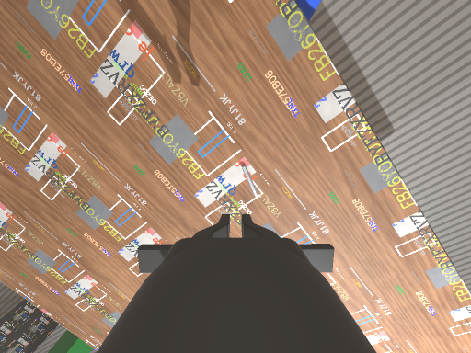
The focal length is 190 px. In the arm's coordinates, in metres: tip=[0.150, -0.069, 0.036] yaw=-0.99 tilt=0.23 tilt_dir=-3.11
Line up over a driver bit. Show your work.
Driver bit: pixel (249, 181)
Where the gripper would land: (244, 179)
Offset right in the picture ≈ 0.008 m
Offset up in the picture ≈ 0.000 m
Picture right, in the arm's axes = (cos(yaw), sin(yaw)) = (cos(-0.99), sin(-0.99)) = (0.549, -0.836)
Picture up, in the arm's axes = (-sin(yaw), cos(yaw)) = (0.836, 0.549)
Move = offset right × picture right + offset up × picture up = 0.008 × (0.549, -0.836) + 0.000 × (0.836, 0.549) = (0.004, -0.007) m
Goal = tip + move = (0.150, -0.069) + (0.004, -0.007) = (0.154, -0.076) m
Length of the move = √(0.004² + (-0.007)²) = 0.008 m
Lined up to begin with (within 0.02 m)? 0.008 < 0.02, so yes
